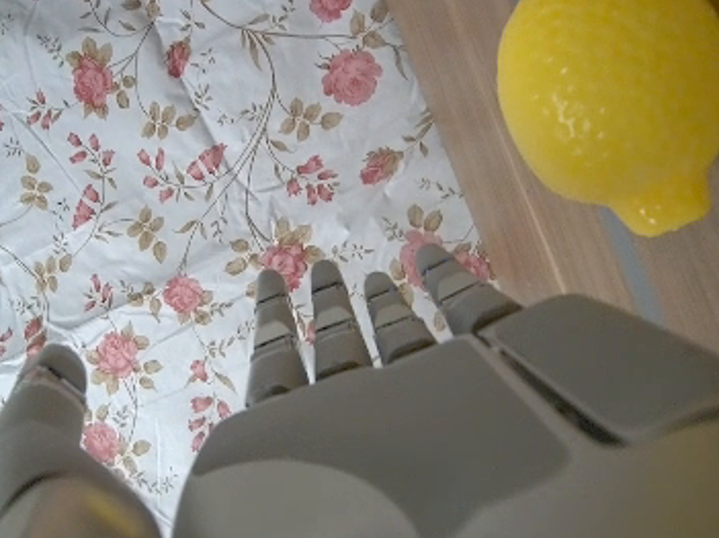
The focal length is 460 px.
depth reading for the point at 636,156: 5.6 inches
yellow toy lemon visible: Yes
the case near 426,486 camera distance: Case not found
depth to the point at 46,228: 21.3 inches
